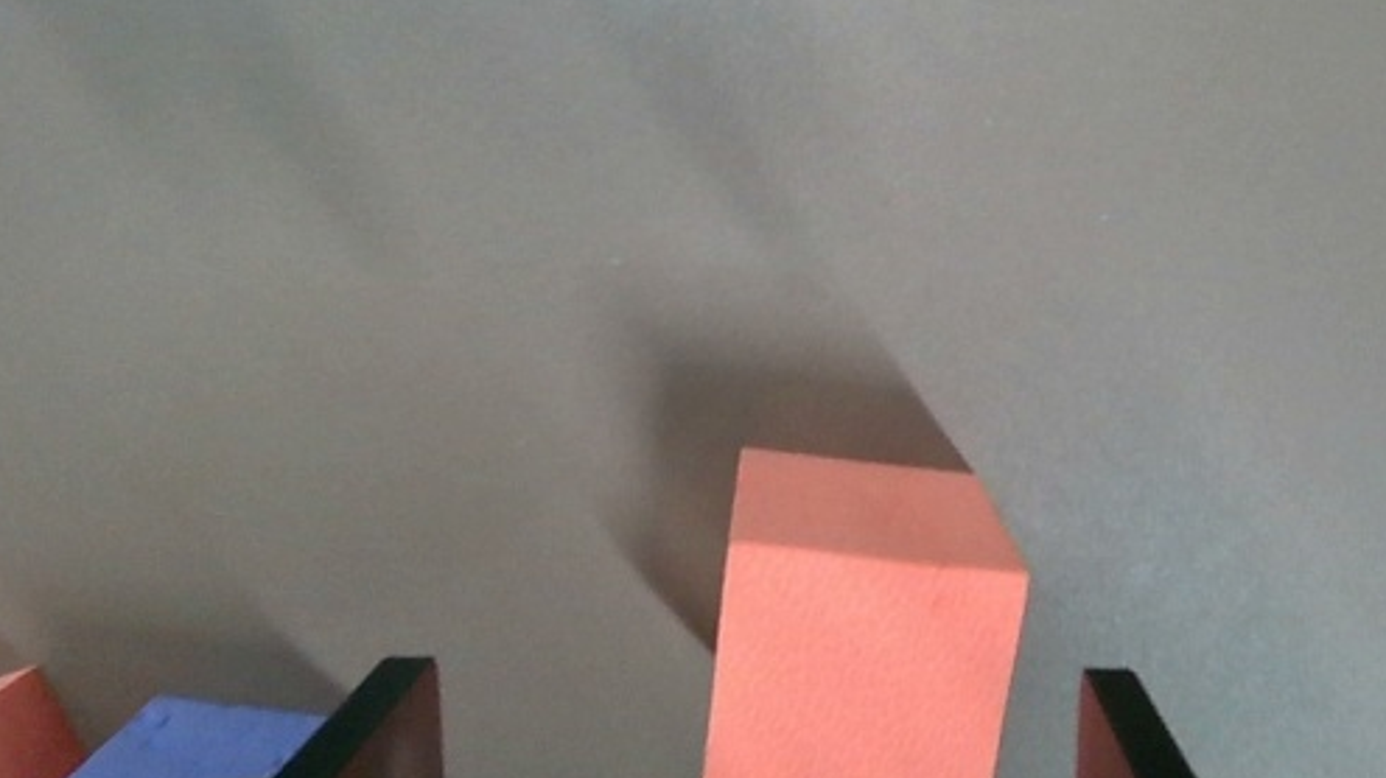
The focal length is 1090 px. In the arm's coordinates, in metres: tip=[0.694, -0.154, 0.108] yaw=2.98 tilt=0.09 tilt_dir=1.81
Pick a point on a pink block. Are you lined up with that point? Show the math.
Pink block: at (872, 594)
Where the gripper would land: (767, 590)
Gap right in the image ≈ 0.021 m
Gap up in the image ≈ -0.002 m
Image right, in the arm's axes = (cos(yaw), sin(yaw)) = (cos(2.98), sin(2.98)) = (-0.987, 0.161)
Image up, in the arm's axes = (-sin(yaw), cos(yaw)) = (-0.161, -0.987)
Move = gap right × image right + gap up × image up = 0.021 × (-0.987, 0.161) + (-0.002) × (-0.161, -0.987) = (-0.020, 0.005) m
New position = tip + move = (0.694, -0.154) + (-0.020, 0.005) = (0.674, -0.149) m
Length of the move = √((-0.020)² + 0.005²) = 0.021 m
Lined up (within 0.02 m)? 0.021 ≥ 0.02, so no
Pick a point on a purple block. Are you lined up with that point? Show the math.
Purple block: at (189, 751)
Where the gripper would land: (767, 590)
Gap right in the image ≈ -0.144 m
Gap up in the image ≈ -0.058 m
Image right, in the arm's axes = (cos(yaw), sin(yaw)) = (cos(2.98), sin(2.98)) = (-0.987, 0.161)
Image up, in the arm's axes = (-sin(yaw), cos(yaw)) = (-0.161, -0.987)
Move = gap right × image right + gap up × image up = -0.144 × (-0.987, 0.161) + (-0.058) × (-0.161, -0.987) = (0.151, 0.034) m
New position = tip + move = (0.694, -0.154) + (0.151, 0.034) = (0.845, -0.120) m
Length of the move = √(0.151² + 0.034²) = 0.155 m
Lined up (within 0.02 m)? 0.155 ≥ 0.02, so no
